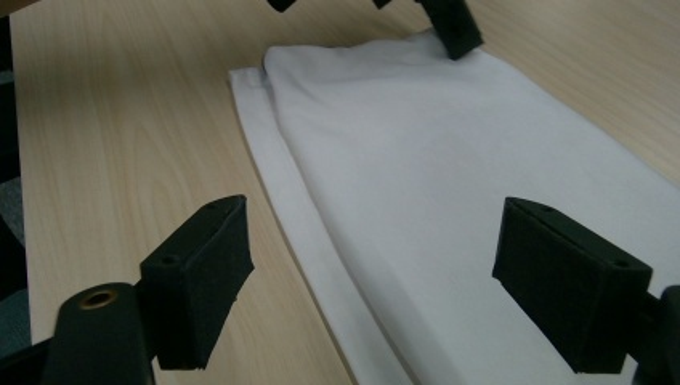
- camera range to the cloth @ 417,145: 21 cm
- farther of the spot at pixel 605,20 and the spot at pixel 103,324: the spot at pixel 605,20
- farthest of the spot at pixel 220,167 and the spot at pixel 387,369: the spot at pixel 220,167
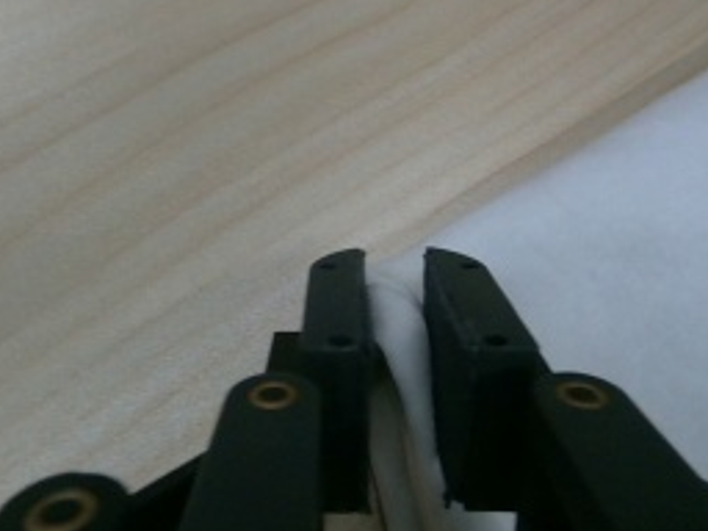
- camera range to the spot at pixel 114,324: 11 cm
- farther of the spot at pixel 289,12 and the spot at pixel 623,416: the spot at pixel 289,12
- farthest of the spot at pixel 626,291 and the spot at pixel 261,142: the spot at pixel 261,142
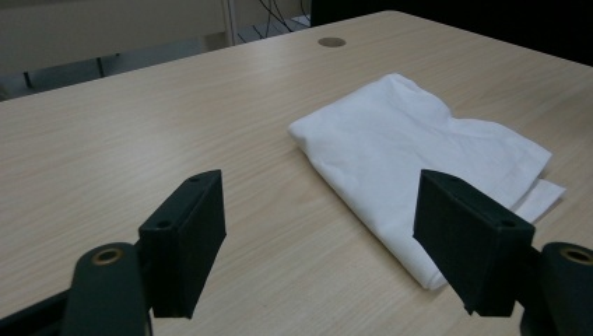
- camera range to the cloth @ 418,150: 25 cm
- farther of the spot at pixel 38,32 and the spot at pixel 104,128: the spot at pixel 38,32
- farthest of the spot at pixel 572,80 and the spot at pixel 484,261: the spot at pixel 572,80
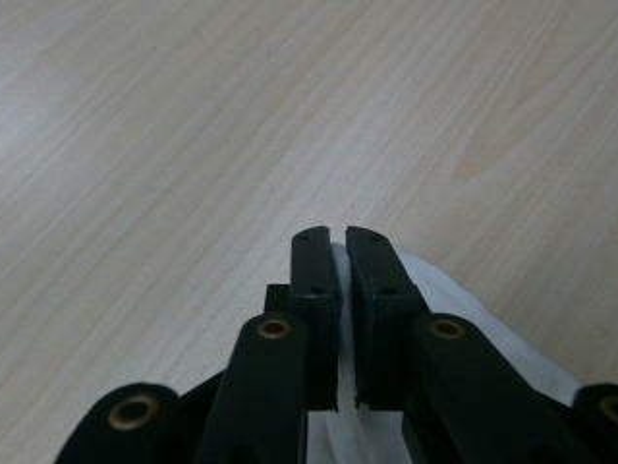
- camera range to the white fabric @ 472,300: 17 cm
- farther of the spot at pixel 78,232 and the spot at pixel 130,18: the spot at pixel 130,18
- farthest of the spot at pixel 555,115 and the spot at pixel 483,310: the spot at pixel 555,115
